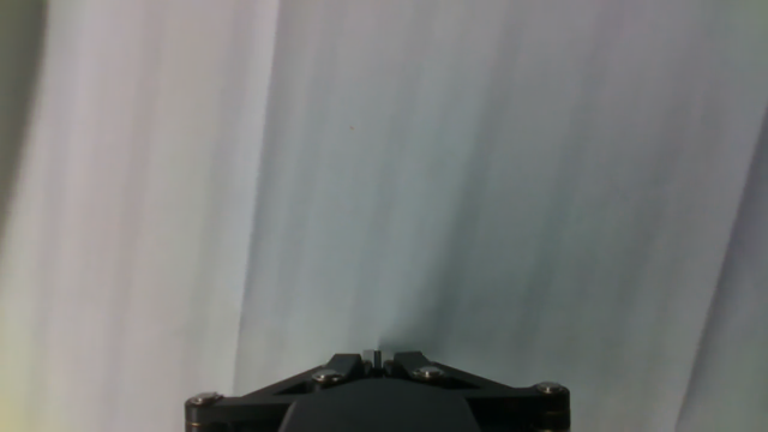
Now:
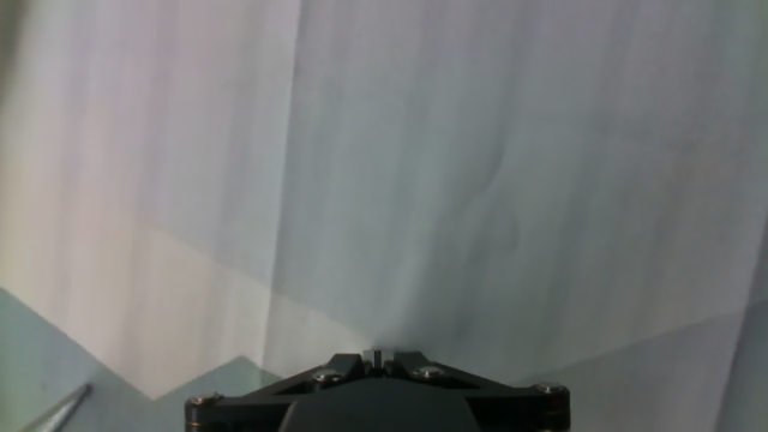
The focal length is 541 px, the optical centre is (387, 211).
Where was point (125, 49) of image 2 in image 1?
[84, 296]
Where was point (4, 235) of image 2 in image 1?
out of view
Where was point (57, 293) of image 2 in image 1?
out of view
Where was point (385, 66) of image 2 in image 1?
[324, 321]
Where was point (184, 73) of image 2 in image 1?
[138, 320]
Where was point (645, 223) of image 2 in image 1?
out of view
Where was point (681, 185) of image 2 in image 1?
out of view
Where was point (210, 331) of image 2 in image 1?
out of view
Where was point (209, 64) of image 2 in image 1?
[162, 312]
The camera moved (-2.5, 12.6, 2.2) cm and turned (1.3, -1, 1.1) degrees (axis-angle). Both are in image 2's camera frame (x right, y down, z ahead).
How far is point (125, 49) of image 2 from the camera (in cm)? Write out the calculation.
In image 1: (84, 296)
Lens distortion: small
Corrected for the turn = (84, 296) rotated by (-1.3, 1, -1.1) degrees = (97, 313)
Disparity in y = 313 − 49 = 264 px
Pixels from centre = 313 − 211 = 102 px
Depth = (focal length × move down − pixels from centre × move ahead) ÷ disparity = (541 × 12.6 − 102 × 2.2) ÷ 264 = (6816.6 − 224.4) ÷ 264 = 6592.2 ÷ 264 = 25.0 cm
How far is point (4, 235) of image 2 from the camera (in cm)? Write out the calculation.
In image 1: out of view, so can't triangulate
Depth ≈ 26.8 cm
